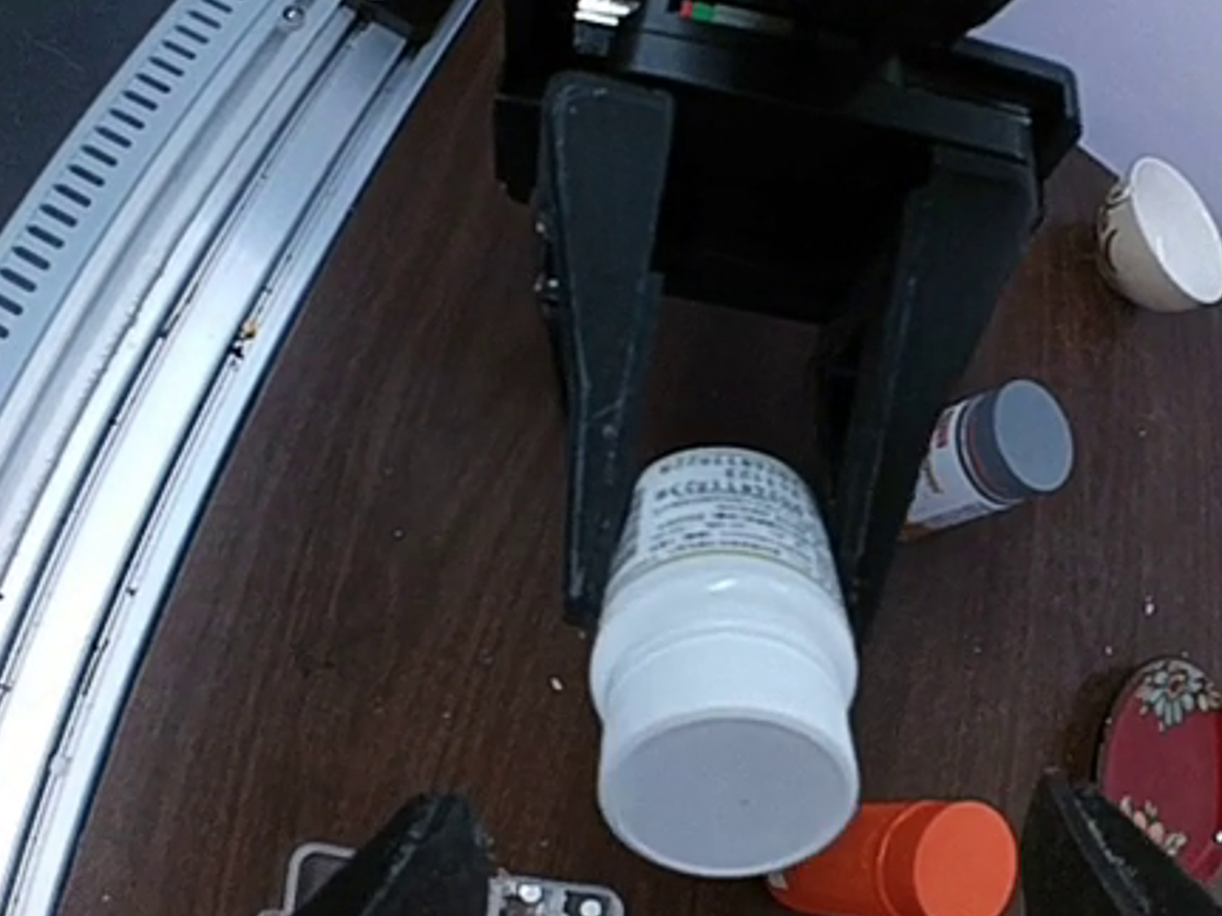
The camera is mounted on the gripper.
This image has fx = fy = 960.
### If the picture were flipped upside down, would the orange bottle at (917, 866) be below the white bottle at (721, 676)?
No

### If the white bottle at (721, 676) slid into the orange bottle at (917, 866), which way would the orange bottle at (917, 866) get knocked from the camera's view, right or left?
Right

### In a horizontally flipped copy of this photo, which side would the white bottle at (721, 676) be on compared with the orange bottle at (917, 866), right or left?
Right

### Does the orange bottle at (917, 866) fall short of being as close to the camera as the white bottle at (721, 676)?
Yes

